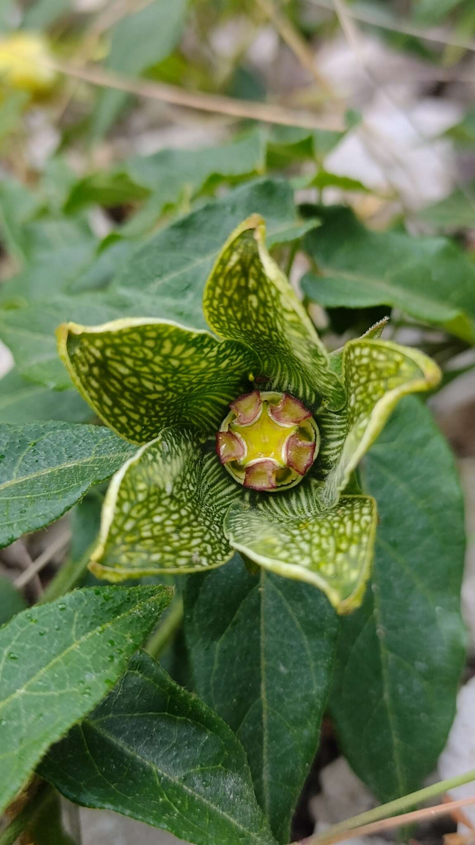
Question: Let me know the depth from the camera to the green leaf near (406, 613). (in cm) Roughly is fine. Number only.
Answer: 13

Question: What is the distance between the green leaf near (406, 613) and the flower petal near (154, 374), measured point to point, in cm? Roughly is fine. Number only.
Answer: 5

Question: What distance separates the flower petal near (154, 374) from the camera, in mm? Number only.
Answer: 101

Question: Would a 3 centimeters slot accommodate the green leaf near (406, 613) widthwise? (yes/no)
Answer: Yes.

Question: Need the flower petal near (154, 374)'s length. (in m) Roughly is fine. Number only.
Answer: 0.02

